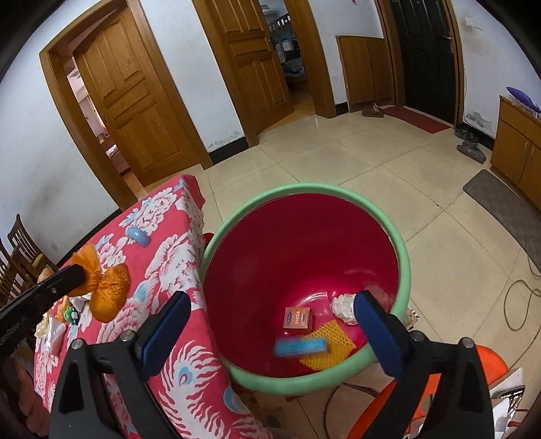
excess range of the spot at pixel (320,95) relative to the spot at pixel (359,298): 163 centimeters
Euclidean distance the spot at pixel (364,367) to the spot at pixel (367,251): 17 centimeters
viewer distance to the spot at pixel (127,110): 132 centimeters
